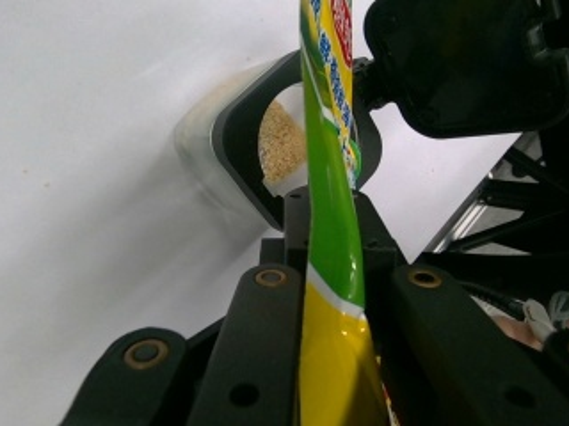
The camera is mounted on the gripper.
(1) Between the spot at x=175, y=165 and the spot at x=472, y=132, what's closest to the camera?
Solution: spot at x=472, y=132
(2) Quick one: depth of the spot at x=88, y=189? Measure in m. Just the number.
Solution: 0.210
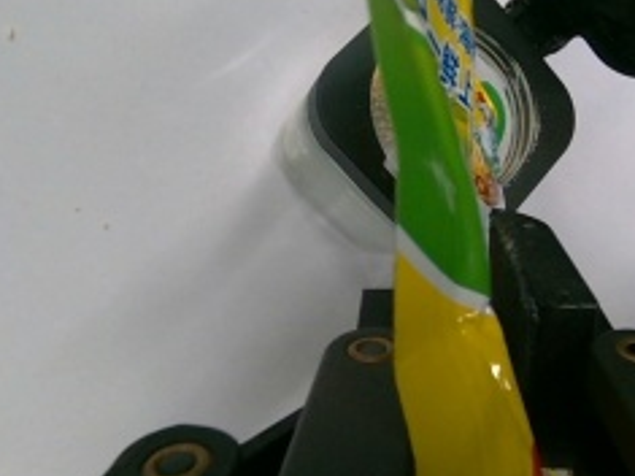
(3) Between the spot at x=366, y=420 and the spot at x=120, y=439, what's closest to the camera?
Solution: spot at x=366, y=420
(4) Quick one: depth of the spot at x=201, y=220? Measure in m. Just the number.
Solution: 0.243
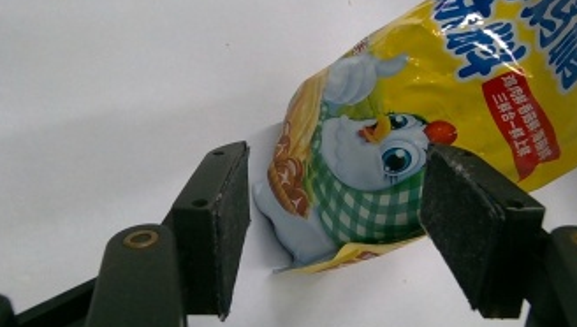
(5) Between the yellow pouch seen at x=470, y=69 and the spot at x=338, y=78, what's closest to the camera?
Solution: yellow pouch seen at x=470, y=69
(6) Quick one: depth of the spot at x=134, y=88? Measure in m. Just the number.
Solution: 0.180
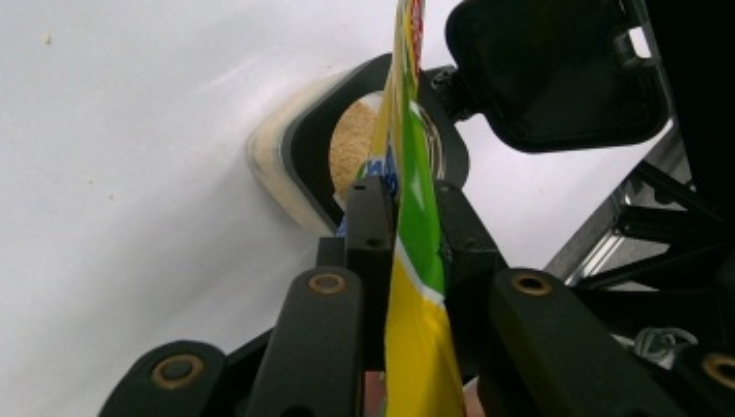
(7) Between the yellow pouch seen at x=409, y=302 and the spot at x=364, y=129, what's closest to the camera?
Solution: yellow pouch seen at x=409, y=302
(8) Quick one: depth of the open container seen at x=352, y=147? Measure in m. Just the number.
Solution: 0.189
